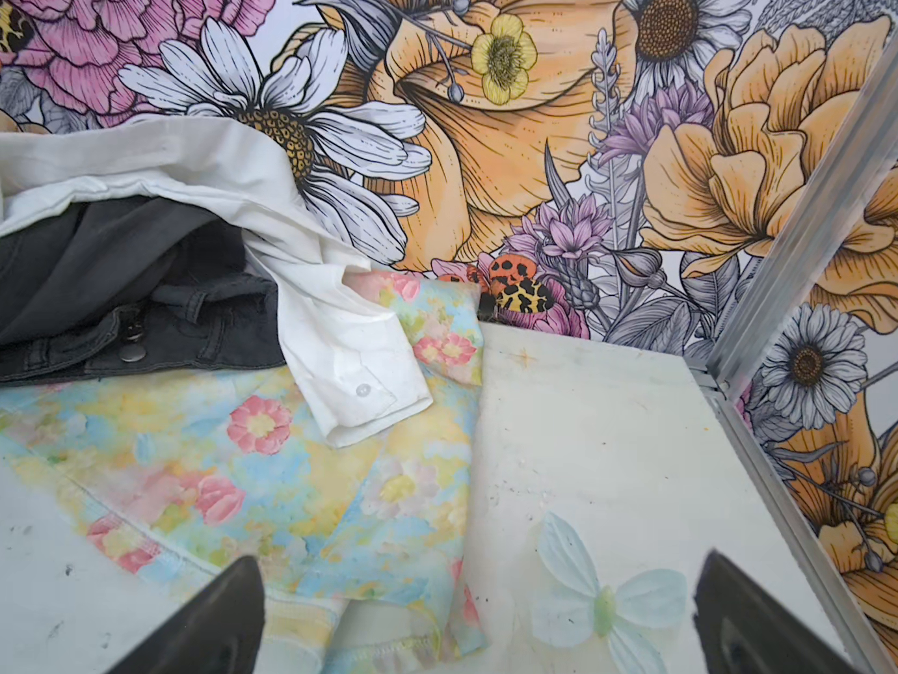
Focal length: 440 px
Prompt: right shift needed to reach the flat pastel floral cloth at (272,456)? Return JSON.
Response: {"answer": false}

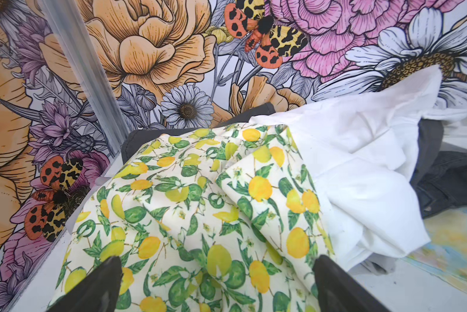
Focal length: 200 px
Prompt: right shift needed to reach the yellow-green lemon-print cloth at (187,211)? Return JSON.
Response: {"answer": false}

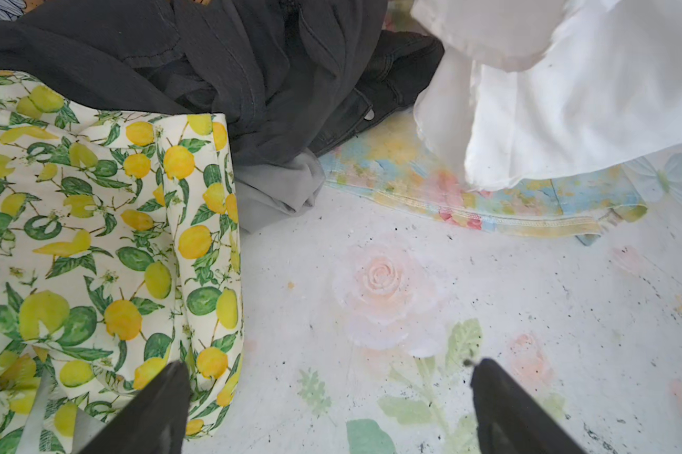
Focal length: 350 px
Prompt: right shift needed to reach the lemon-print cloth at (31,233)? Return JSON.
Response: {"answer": false}

